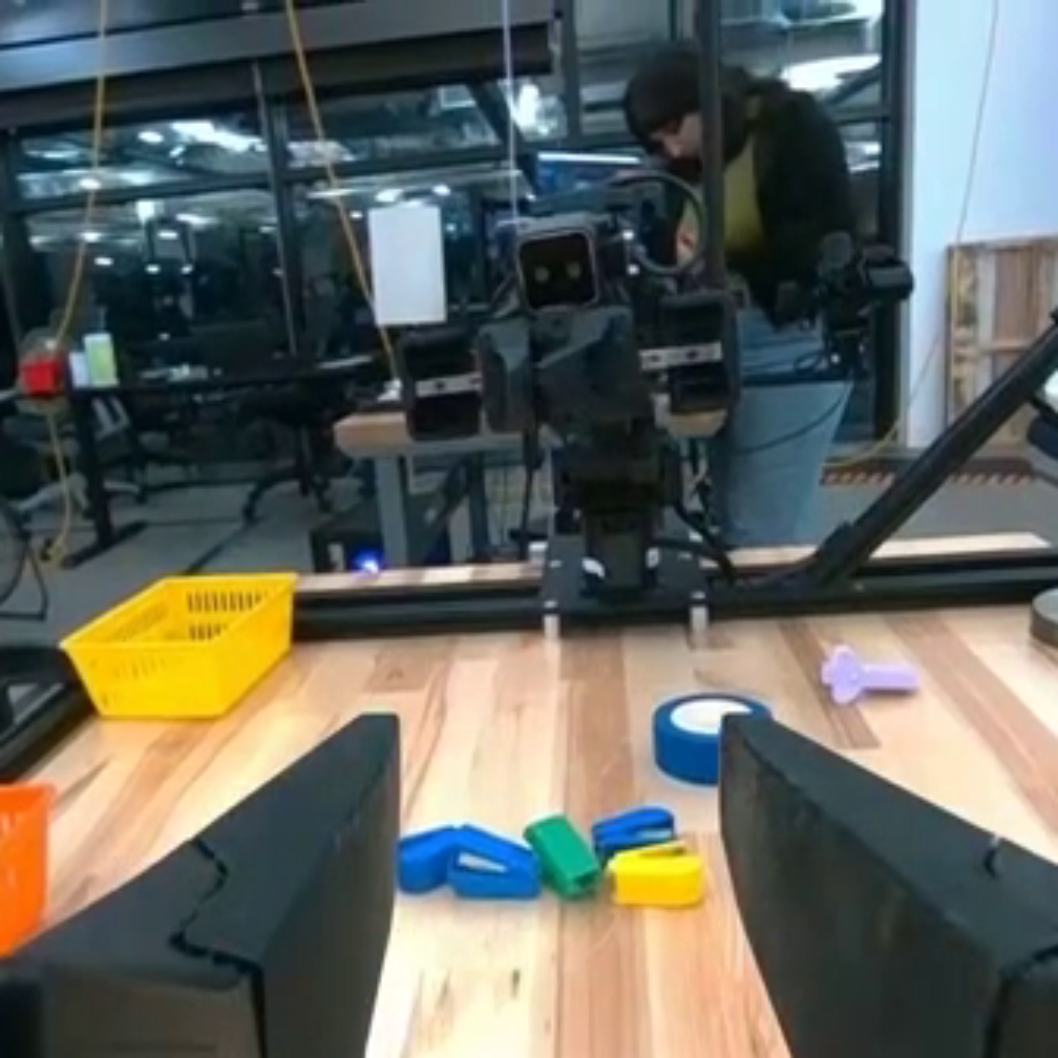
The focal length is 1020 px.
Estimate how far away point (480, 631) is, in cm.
77.9
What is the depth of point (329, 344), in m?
4.264
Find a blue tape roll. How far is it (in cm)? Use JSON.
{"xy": [688, 719], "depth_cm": 56.3}
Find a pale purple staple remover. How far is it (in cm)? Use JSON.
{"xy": [854, 678], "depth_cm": 61.6}
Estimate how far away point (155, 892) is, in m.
0.066
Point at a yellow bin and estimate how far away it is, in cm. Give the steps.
Position in the image: (218, 659)
Edges: (67, 651), (291, 643)
Size in pixels = √((291 - 67)² + (651 - 643)²) = 224 px
Real size ≈ 15.7 cm
Depth = focal length · real size / size in pixels = 1020 · 15.7 / 224 = 71.5 cm
